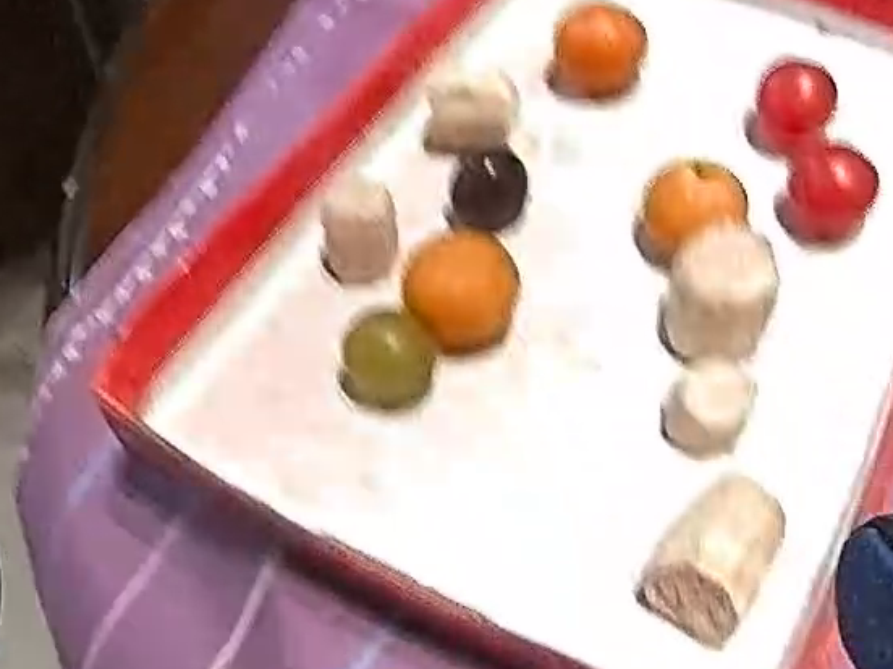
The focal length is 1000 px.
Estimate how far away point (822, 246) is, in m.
0.313
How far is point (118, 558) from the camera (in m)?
0.288
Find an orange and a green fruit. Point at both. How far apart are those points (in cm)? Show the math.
Orange: pixel (465, 283), depth ≈ 28.2 cm
Green fruit: pixel (392, 356), depth ≈ 27.7 cm
Difference in the image plane ≈ 2.9 cm
Depth difference = 28.2 - 27.7 = 0.5 cm
Distance = √(difference in the image plane² + depth difference²) = √(2.9² + 0.5²) = 2.9 cm
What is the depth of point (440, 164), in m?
0.355
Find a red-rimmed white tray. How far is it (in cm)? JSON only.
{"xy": [508, 509], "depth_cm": 26.0}
